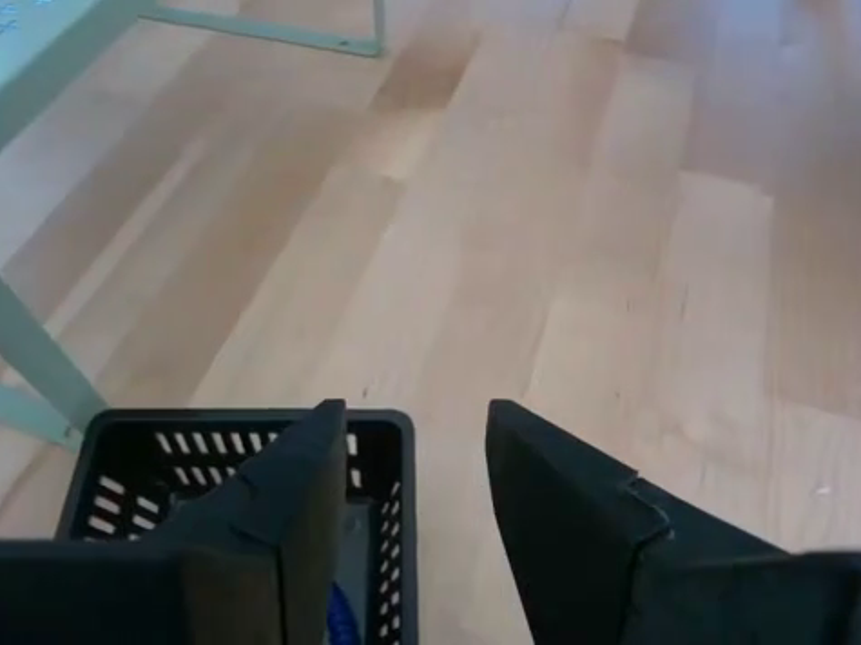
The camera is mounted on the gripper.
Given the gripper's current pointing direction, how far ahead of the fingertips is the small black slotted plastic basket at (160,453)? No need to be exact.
9cm.
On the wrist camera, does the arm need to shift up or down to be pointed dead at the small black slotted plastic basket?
Down.
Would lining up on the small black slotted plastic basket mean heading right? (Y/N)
N.
